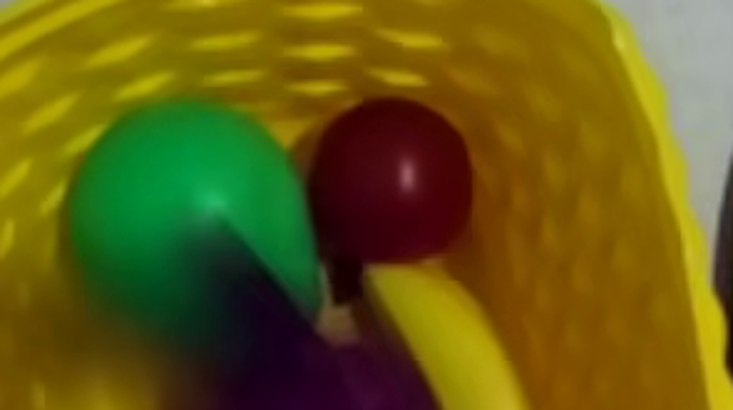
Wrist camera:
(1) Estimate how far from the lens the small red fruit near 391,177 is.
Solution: The small red fruit near 391,177 sits about 26.1cm away.
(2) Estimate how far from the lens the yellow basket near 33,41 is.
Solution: The yellow basket near 33,41 sits about 21.1cm away.
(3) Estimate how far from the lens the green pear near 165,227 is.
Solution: The green pear near 165,227 sits about 23.6cm away.
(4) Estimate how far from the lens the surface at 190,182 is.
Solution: The surface at 190,182 sits about 24.0cm away.
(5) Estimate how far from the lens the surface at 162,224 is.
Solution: The surface at 162,224 sits about 23.7cm away.
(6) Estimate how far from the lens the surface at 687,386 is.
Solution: The surface at 687,386 sits about 19.9cm away.
